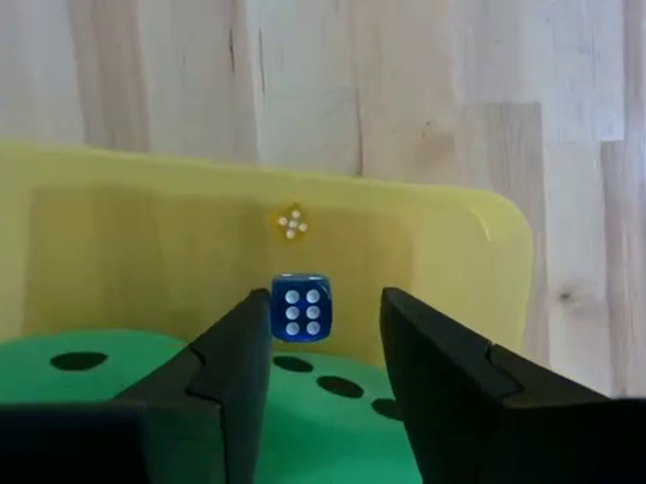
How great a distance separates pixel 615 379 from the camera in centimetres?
23.1

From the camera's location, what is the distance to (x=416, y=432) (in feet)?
0.283

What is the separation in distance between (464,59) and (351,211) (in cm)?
8.6

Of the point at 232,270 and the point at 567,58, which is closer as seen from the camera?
the point at 232,270

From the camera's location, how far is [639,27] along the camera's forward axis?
8.54 inches

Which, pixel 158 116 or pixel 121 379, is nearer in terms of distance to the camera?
pixel 121 379

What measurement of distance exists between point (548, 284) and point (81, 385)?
205mm

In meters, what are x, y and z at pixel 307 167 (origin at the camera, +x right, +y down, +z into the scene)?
(-0.007, -0.033, 0.193)

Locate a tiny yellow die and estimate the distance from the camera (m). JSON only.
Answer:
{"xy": [292, 223], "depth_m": 0.193}

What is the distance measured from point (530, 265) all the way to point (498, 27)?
0.112 m

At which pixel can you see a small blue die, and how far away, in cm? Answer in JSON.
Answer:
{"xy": [299, 308], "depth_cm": 12.7}

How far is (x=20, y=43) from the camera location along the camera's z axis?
16.6 cm

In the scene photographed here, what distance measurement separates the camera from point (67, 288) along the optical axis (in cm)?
17.7

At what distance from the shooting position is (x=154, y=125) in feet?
0.587

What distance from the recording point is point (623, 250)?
0.226m

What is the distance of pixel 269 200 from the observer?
0.190 m

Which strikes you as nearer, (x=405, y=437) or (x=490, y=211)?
(x=405, y=437)

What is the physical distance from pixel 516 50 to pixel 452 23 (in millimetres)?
33

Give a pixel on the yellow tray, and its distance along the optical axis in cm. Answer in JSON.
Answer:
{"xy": [203, 217], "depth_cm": 18.6}

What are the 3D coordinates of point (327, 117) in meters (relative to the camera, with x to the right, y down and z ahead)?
(0.002, -0.054, 0.192)
